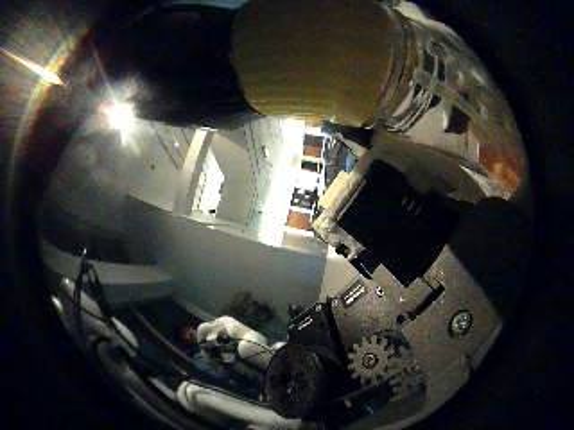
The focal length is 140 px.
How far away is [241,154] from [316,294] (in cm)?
398.8

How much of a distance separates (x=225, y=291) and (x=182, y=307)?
1.39 meters

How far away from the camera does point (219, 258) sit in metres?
2.32

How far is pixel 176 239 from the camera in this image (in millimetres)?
2483

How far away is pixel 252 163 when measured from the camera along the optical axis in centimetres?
416.3

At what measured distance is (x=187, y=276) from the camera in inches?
90.69

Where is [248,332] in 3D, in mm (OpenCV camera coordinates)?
(-149, 493, 430)

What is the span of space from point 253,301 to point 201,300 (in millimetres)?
1170

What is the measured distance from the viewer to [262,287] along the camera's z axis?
2133 mm

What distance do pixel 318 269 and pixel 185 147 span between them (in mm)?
5129

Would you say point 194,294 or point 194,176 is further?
point 194,176

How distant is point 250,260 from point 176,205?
231.4 centimetres

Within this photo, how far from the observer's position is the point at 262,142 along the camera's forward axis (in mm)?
4261

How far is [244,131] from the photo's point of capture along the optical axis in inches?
125.17

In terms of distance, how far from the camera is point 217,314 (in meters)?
2.10

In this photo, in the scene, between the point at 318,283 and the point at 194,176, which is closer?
the point at 318,283

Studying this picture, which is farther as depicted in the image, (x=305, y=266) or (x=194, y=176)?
(x=194, y=176)

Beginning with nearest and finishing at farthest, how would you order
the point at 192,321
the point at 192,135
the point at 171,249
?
the point at 192,321 → the point at 171,249 → the point at 192,135

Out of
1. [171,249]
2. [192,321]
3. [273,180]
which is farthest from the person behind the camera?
[273,180]

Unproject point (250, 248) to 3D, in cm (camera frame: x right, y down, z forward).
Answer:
(-60.6, 63.2, 231.3)

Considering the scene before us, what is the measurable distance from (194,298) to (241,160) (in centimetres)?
384.7

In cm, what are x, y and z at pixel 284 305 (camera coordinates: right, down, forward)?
(-0.8, 158.1, 202.8)

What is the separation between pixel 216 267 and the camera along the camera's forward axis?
7.518 feet
